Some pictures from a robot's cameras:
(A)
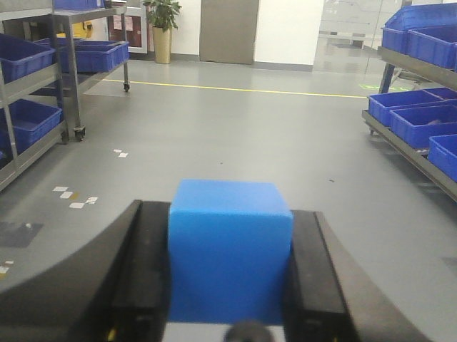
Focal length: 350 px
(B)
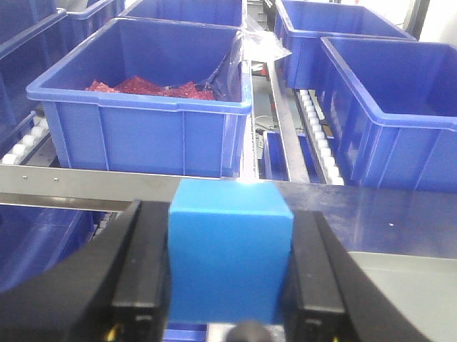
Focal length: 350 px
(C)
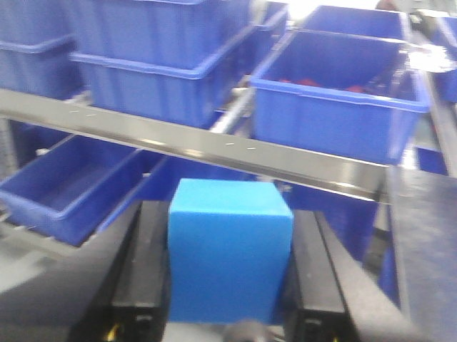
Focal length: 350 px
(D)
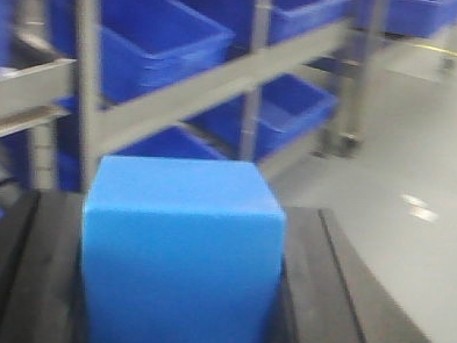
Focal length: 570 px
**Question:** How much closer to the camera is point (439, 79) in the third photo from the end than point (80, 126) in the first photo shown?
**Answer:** 1.53 m

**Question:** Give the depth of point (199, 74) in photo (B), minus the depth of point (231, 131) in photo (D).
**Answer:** -0.91 m

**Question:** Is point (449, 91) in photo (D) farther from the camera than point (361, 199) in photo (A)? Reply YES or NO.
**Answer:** YES

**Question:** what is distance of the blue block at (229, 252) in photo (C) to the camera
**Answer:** 0.10 m

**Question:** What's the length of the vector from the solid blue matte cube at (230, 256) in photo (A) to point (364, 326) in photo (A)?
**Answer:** 0.04 m

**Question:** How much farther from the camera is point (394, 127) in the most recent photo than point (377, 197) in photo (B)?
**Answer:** 2.05 m

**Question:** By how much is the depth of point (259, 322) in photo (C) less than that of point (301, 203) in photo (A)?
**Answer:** 1.82 m

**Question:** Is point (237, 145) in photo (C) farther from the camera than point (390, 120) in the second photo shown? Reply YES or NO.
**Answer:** YES

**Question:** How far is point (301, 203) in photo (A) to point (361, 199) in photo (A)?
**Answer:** 0.37 m

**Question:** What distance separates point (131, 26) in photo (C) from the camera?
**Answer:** 0.78 m

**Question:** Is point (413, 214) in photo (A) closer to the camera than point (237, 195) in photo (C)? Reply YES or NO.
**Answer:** NO

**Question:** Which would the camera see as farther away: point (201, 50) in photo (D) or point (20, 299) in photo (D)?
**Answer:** point (201, 50) in photo (D)

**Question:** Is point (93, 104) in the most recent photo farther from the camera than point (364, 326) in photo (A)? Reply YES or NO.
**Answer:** YES

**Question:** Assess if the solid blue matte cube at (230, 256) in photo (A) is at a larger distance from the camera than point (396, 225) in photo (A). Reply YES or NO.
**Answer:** NO

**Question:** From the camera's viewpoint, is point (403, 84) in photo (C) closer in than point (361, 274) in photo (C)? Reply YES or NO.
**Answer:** NO

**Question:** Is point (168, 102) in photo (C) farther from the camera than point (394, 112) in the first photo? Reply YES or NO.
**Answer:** NO

